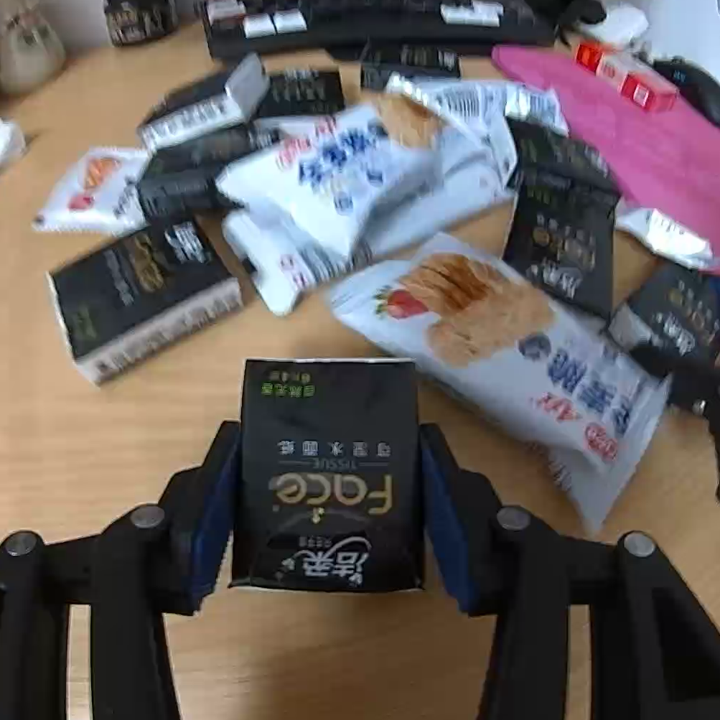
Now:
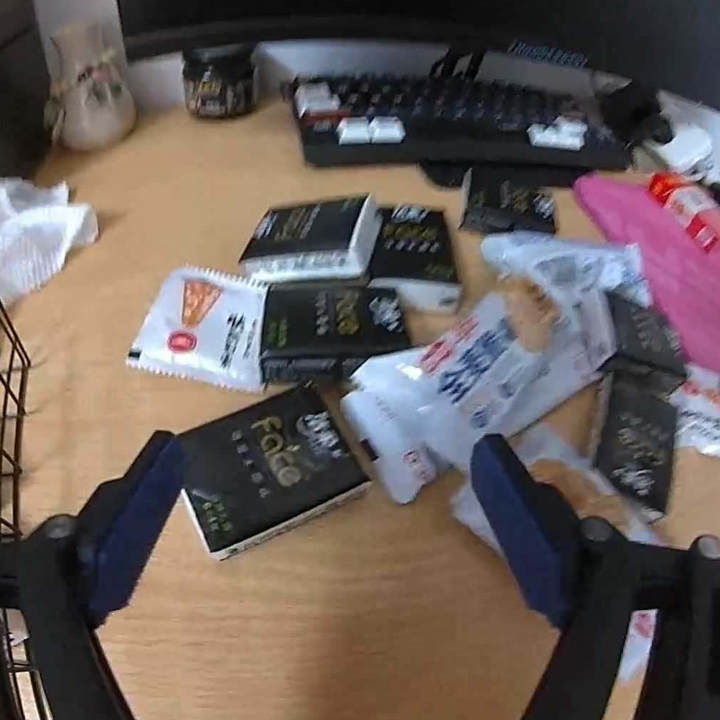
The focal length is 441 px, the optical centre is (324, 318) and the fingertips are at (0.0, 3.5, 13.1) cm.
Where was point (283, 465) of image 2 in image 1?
[149, 274]
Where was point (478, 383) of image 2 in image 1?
[342, 171]
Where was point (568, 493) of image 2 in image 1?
[467, 282]
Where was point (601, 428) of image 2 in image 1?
[511, 228]
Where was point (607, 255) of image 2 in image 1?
[511, 86]
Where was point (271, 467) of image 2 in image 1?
[138, 277]
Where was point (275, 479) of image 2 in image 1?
[139, 287]
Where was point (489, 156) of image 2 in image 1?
[398, 35]
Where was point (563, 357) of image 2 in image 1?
[464, 175]
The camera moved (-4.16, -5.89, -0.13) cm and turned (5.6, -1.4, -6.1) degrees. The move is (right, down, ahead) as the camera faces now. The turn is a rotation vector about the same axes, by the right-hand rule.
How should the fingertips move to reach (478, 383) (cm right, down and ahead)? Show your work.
Same point in image 1: (342, 171)
Lens distortion: small
With the camera's turn undone = (342, 171) rotated by (-5.6, 1.4, 6.1) degrees = (365, 220)
Parallax in y = 220 − 383 = -163 px
Pixels from centre = 220 − 318 = -98 px
Depth = (focal length × move down − pixels from centre × move ahead) / parallax = (441 × (-5.89) − (-98) × (-0.13)) / (-163) = (-2597.49 − 12.74) / (-163) = -2610.23 / (-163) = 16.0 cm
Right of the camera ≈ 5.9 cm
Down from the camera ≈ 2.5 cm
From the fingertips = (right, down, depth) − fingertips = (5.9, 2.5, 16.0) − (0.0, 3.5, 13.1) = (5.9, -1.0, 2.9) cm
Would closing now pinch that exact spot? no
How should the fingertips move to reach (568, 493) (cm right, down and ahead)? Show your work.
Same point in image 1: (467, 282)
Lens distortion: too large to triangulate
Depth by eye ≈ 13.8 cm
Right of the camera ≈ 9.2 cm
Down from the camera ≈ 6.6 cm
From the fingertips = (right, down, depth) − fingertips = (9.2, 6.6, 13.8) − (0.0, 3.5, 13.1) = (9.2, 3.1, 0.7) cm
Would closing now pinch that exact spot? no
